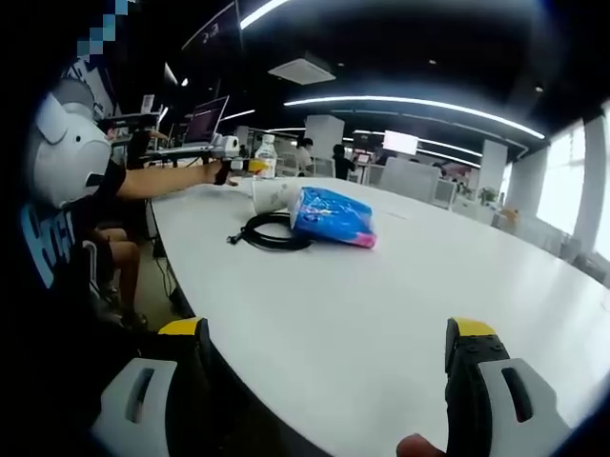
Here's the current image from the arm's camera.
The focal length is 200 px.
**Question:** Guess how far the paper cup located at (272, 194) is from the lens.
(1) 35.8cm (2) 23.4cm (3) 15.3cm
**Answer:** (1) 35.8cm

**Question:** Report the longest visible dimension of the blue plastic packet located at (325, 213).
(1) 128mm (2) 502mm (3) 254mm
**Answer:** (1) 128mm

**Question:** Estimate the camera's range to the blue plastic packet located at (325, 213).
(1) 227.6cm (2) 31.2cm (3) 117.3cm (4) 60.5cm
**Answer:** (2) 31.2cm

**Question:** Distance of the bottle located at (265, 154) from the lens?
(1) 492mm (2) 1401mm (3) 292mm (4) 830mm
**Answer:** (1) 492mm

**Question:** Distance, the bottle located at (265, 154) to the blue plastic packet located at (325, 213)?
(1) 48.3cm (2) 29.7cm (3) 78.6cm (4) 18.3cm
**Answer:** (2) 29.7cm

